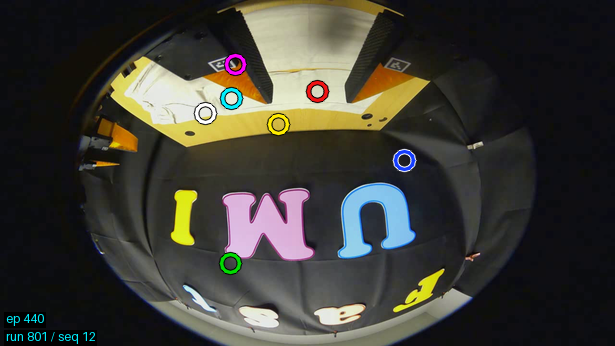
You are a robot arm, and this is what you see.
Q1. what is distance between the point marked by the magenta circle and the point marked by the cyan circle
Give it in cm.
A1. about 46.6 centimetres

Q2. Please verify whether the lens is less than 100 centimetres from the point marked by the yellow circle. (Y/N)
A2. Y

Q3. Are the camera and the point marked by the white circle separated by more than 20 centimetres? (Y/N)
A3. Y

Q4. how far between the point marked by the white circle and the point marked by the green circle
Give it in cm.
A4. about 69.4 centimetres

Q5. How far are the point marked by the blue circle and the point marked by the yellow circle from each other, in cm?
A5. about 63.2 centimetres

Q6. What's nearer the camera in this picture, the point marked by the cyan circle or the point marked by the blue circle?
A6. the point marked by the cyan circle

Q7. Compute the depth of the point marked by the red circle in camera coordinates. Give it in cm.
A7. about 45.8 centimetres

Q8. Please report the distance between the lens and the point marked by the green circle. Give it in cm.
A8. about 46.4 centimetres

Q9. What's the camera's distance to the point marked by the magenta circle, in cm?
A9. about 6.8 centimetres

